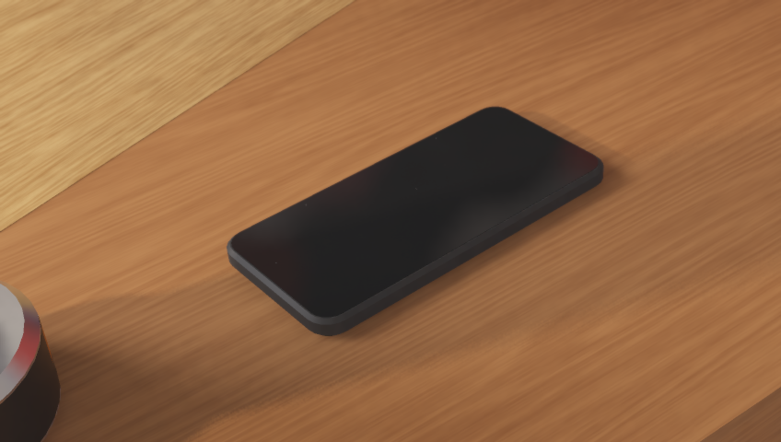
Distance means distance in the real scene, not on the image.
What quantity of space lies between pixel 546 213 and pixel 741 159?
0.283 ft

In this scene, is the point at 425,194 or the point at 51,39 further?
the point at 51,39

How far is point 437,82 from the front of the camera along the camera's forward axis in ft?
1.818

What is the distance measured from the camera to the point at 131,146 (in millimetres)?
530

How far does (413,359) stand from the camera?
408mm

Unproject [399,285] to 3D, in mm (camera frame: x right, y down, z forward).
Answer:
(3, 23, 428)

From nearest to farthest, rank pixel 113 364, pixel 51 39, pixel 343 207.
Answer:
pixel 113 364 → pixel 343 207 → pixel 51 39

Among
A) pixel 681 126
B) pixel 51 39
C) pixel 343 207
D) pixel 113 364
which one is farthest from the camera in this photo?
pixel 51 39

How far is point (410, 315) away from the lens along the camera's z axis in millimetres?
426

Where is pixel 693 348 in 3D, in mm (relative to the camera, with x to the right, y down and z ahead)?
(100, 42, 402)

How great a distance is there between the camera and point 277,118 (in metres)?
0.540

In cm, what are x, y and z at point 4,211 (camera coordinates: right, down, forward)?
(-15.7, -0.4, 49.7)

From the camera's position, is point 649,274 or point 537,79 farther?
point 537,79

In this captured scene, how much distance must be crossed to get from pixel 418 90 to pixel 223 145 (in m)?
0.092

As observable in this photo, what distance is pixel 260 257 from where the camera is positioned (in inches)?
17.57

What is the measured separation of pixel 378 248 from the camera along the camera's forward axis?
445 millimetres

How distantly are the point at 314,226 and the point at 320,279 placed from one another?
3.2cm

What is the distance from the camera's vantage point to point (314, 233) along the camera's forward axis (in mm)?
455

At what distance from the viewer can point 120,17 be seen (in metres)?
0.633

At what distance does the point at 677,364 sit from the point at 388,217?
0.123 m

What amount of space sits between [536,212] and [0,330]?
0.197 m

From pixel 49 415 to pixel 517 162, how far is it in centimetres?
20.3
